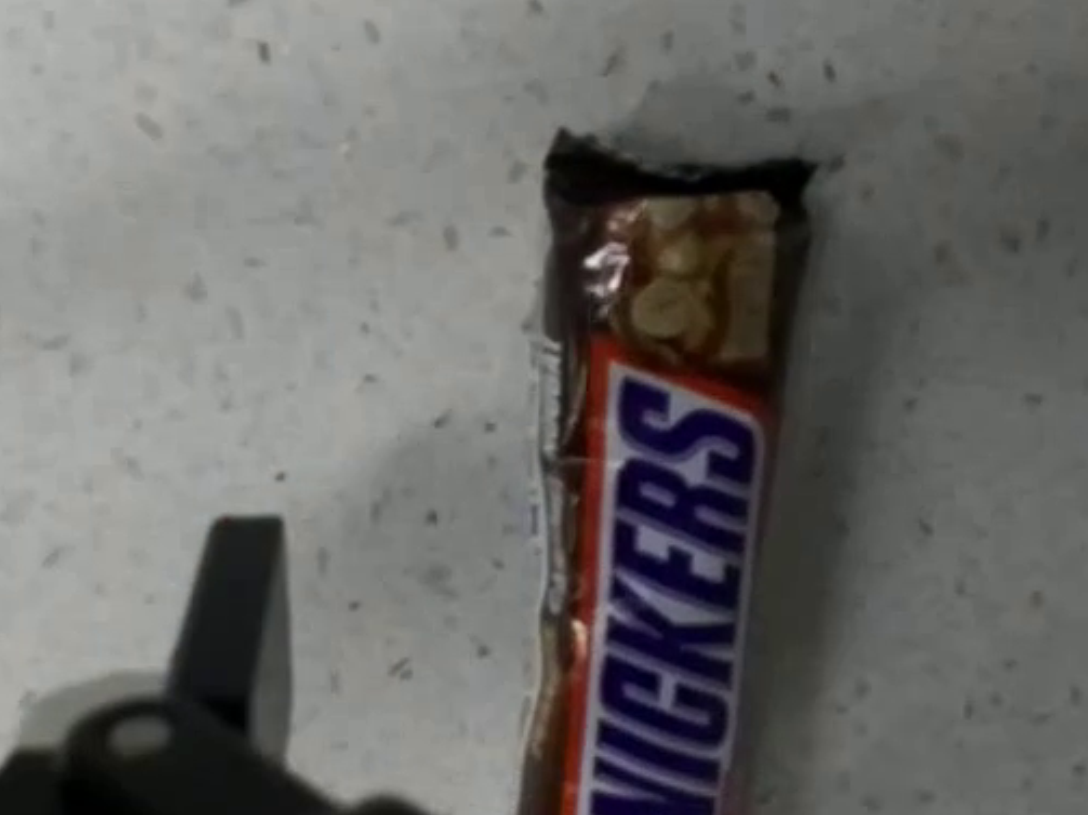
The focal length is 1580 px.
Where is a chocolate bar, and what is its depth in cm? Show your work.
Position in the image: (673, 260)
Endpoints: (539, 526), (755, 539)
Size in pixels = sqrt((755 - 539)^2 + (539 - 526)^2) = 216 px
True size ≈ 2.8 cm
Distance = focal length * true size / size in pixels = 1580 * 2.8 / 216 = 20.5 cm
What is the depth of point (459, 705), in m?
0.23
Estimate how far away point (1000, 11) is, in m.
0.21
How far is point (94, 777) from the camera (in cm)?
10.9
